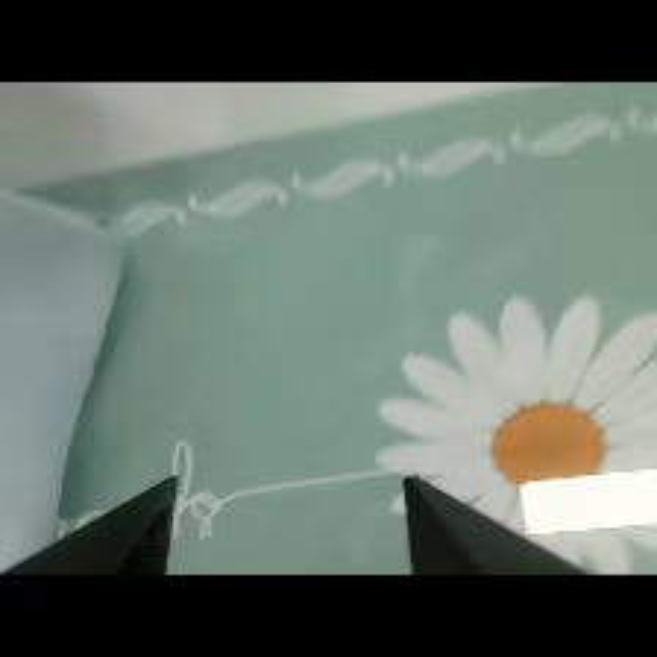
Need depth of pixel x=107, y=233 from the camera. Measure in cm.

24.2 cm.

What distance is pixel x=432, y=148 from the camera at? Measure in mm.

226 mm.

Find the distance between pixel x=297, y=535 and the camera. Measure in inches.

10.7 in.

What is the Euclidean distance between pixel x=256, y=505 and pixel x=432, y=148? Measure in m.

0.149 m.

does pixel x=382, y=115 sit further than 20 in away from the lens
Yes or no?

No.

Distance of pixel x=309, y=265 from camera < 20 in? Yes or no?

Yes.

